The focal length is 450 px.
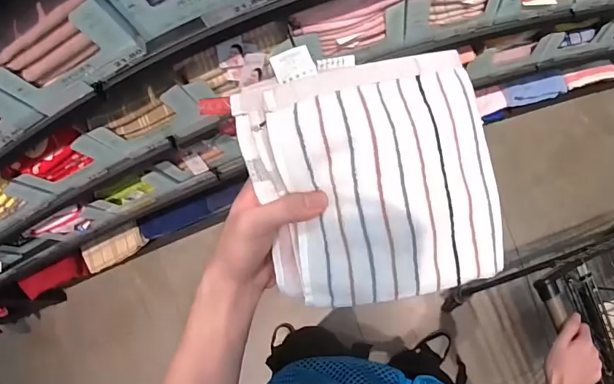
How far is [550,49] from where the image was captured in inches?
40.89

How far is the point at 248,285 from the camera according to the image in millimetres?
364

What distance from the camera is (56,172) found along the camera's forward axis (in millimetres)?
835

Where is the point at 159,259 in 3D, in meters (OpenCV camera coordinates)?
(-0.593, 0.256, 1.709)

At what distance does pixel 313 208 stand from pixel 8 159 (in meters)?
0.700

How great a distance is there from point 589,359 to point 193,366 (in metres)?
0.531

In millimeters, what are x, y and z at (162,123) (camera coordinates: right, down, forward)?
(-282, -138, 836)

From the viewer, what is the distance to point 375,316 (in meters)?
1.443

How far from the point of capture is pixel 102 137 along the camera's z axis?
2.614ft

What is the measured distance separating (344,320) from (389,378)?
89.6cm

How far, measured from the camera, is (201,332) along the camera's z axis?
0.360 metres

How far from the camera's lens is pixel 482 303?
1396 millimetres

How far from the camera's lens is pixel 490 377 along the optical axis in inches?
51.30

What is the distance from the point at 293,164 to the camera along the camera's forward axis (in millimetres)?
315

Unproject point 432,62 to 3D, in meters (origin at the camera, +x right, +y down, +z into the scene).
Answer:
(0.091, -0.099, 0.317)
